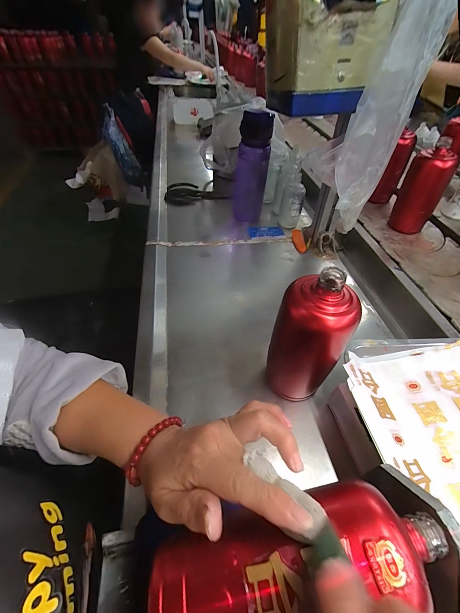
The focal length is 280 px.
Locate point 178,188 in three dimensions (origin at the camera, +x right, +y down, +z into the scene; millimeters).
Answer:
(-149, -342, 810)

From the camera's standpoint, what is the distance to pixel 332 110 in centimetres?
41.1

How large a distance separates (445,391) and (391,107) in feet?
1.22

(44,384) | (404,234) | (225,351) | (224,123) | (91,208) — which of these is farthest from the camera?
(91,208)

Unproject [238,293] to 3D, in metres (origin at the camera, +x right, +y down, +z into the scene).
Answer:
(0.025, -0.037, 0.793)

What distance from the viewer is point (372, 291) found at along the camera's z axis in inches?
22.71

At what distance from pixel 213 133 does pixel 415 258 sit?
59.4 cm

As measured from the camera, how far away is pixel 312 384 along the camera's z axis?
348 millimetres

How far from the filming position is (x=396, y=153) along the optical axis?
647 millimetres

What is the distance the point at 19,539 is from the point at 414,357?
431 mm

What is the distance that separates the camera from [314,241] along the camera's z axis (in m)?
0.63

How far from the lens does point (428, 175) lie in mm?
558

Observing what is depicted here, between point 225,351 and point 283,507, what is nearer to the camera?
point 283,507

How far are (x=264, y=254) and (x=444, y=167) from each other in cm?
40.5

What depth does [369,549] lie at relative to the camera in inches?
6.15

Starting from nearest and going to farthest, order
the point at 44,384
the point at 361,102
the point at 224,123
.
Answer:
the point at 44,384, the point at 361,102, the point at 224,123

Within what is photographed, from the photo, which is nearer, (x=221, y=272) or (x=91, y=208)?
(x=221, y=272)

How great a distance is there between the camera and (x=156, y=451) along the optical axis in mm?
229

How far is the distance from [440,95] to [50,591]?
2.50 m

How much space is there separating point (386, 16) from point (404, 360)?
44.5 centimetres

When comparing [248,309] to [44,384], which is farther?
[248,309]

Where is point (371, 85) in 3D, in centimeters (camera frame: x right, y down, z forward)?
(17.6, -27.4, 33.6)

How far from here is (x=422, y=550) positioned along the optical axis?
7.00 inches
